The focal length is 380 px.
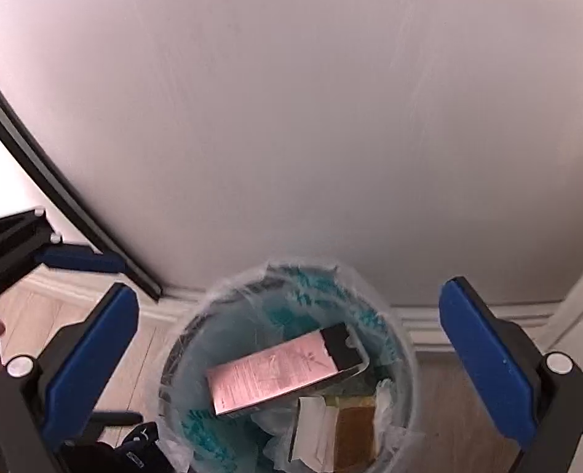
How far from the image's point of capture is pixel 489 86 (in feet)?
0.69

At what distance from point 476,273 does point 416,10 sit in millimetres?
330

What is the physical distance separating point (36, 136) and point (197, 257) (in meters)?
0.27

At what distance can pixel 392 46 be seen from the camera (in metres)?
0.20

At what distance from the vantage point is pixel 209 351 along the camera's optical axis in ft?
1.27

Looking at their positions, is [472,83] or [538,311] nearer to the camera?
[472,83]

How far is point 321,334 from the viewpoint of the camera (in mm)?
360

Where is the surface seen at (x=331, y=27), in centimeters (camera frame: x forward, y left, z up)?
(20.4, -2.5, 12.6)

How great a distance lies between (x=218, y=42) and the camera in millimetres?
228

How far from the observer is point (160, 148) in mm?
339

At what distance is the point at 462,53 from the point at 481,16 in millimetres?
29

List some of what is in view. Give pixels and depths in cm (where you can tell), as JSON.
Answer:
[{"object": "clear plastic bag", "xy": [291, 269]}, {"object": "pink box", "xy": [275, 373], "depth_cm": 35.3}, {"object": "white wall", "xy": [352, 54], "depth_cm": 21.7}, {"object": "white-and-brown carton", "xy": [341, 438]}]

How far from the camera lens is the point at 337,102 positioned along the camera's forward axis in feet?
0.83

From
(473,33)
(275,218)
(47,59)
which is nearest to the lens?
(473,33)

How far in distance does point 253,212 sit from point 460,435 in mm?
502

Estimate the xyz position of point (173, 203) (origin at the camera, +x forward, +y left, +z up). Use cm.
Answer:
(41.6, 13.5, 3.6)

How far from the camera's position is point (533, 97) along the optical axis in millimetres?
207

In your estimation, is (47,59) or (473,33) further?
(47,59)
